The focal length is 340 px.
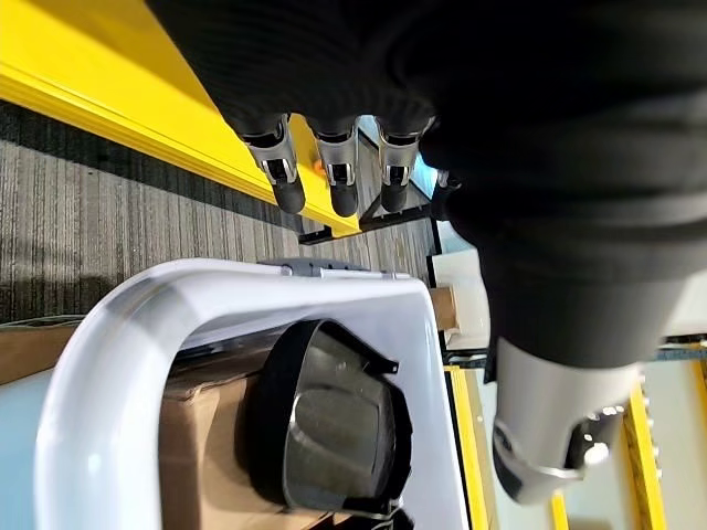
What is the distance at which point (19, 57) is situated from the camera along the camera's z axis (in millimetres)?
294

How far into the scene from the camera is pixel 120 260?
0.501m

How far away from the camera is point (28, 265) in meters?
0.414

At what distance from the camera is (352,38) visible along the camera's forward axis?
5.7cm

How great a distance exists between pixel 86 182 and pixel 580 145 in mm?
612

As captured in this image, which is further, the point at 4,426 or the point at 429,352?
the point at 429,352

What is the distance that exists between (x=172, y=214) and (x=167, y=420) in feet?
1.539

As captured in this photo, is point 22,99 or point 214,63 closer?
point 214,63

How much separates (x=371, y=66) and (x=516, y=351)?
60mm

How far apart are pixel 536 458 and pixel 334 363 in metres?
0.239

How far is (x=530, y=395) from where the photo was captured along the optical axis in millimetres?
71

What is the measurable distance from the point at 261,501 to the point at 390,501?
15.4 centimetres

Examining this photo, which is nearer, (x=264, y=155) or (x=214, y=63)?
(x=214, y=63)

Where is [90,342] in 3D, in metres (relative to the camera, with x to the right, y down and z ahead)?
(-0.085, 0.018, 0.108)

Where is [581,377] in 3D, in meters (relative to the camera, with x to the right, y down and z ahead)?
(0.040, 0.017, 0.064)

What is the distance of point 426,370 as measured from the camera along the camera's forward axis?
0.417 meters

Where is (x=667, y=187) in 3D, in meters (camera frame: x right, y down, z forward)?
(0.041, -0.013, 0.047)

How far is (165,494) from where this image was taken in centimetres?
20.7

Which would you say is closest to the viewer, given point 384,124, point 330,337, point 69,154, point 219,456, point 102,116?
point 384,124

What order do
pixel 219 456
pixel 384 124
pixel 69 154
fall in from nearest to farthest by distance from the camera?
pixel 384 124 < pixel 219 456 < pixel 69 154

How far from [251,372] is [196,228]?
0.455 metres

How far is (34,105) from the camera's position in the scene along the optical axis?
31.9 cm

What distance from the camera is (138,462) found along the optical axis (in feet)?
0.340
